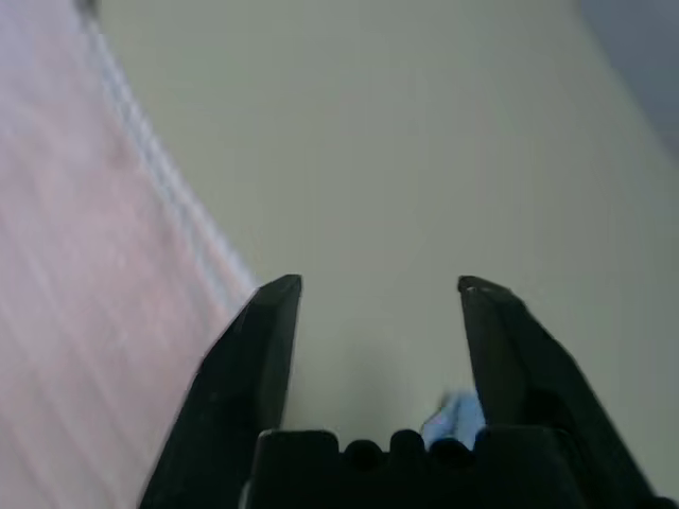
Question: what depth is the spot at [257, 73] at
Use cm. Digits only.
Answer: 25

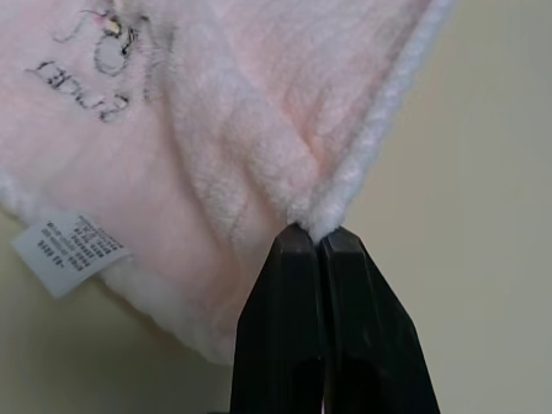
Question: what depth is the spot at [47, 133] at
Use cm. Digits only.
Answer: 17

